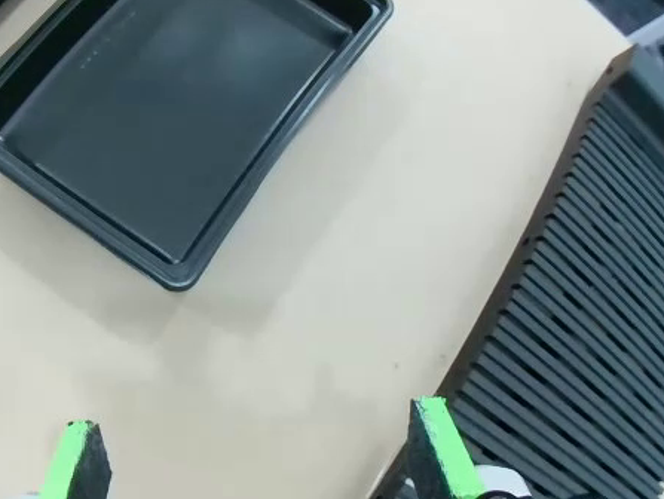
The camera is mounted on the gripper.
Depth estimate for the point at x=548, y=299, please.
27.3 centimetres
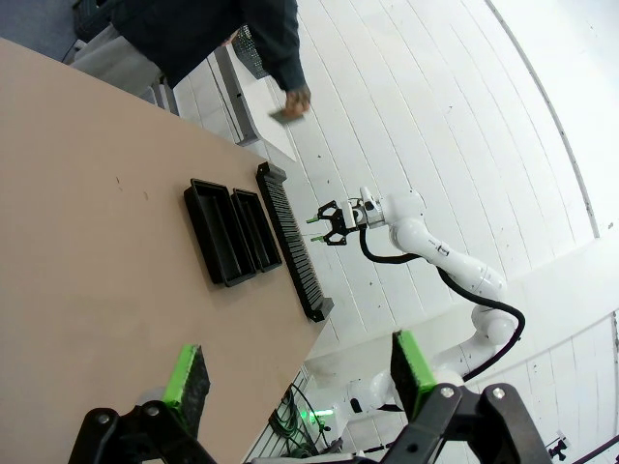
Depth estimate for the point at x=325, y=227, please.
216.2 centimetres
